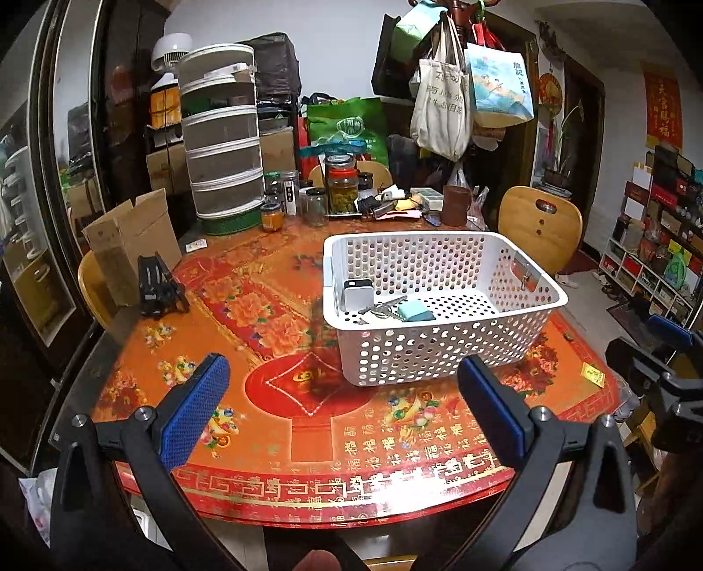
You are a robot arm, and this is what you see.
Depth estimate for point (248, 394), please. 32.6 centimetres
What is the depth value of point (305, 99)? 133.4 centimetres
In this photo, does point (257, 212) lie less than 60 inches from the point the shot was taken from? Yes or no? yes
